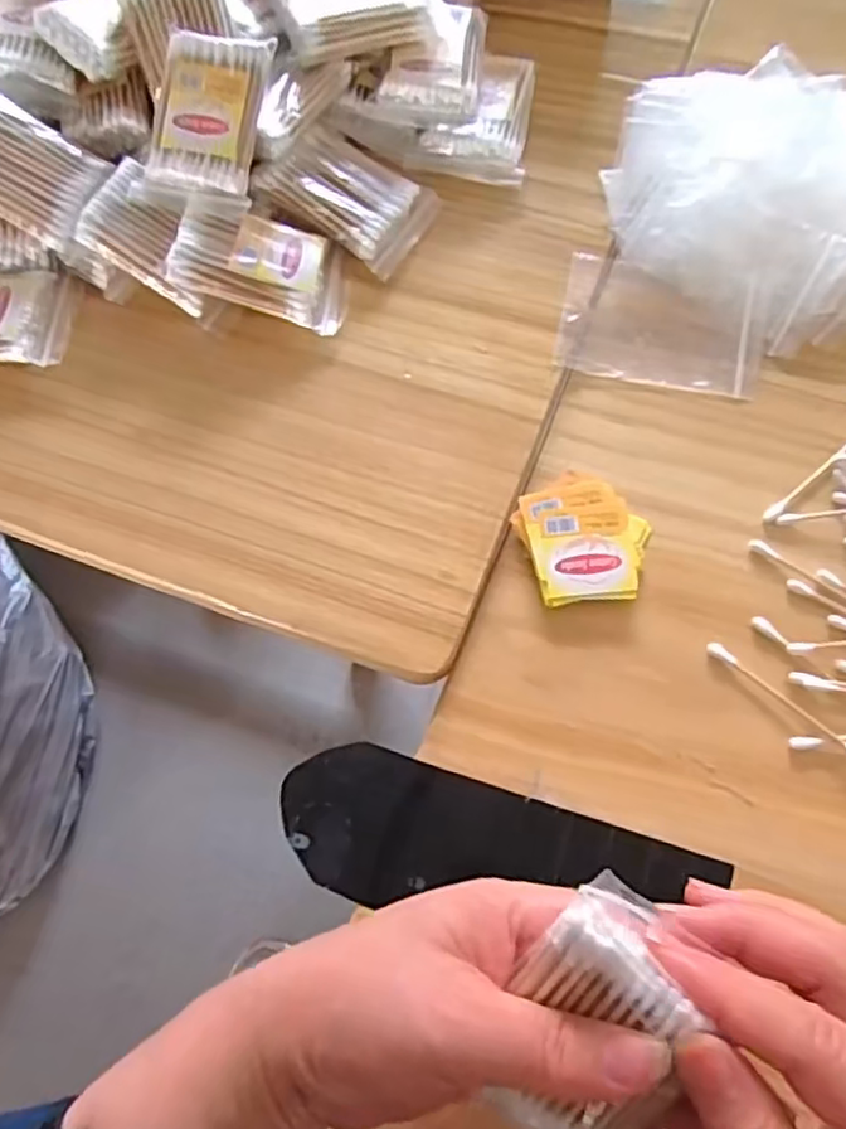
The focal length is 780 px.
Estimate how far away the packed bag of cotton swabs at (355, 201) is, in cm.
42.4
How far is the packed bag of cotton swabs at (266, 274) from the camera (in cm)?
40.2
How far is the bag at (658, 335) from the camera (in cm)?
40.2
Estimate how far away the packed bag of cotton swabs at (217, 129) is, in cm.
39.5
